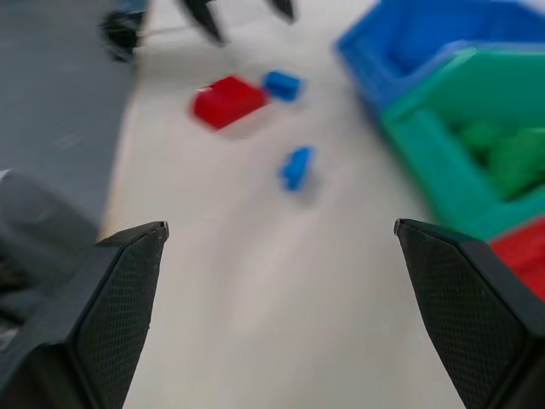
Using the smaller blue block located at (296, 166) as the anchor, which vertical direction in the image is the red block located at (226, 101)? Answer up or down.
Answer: up
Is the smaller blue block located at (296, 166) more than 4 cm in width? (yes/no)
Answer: no
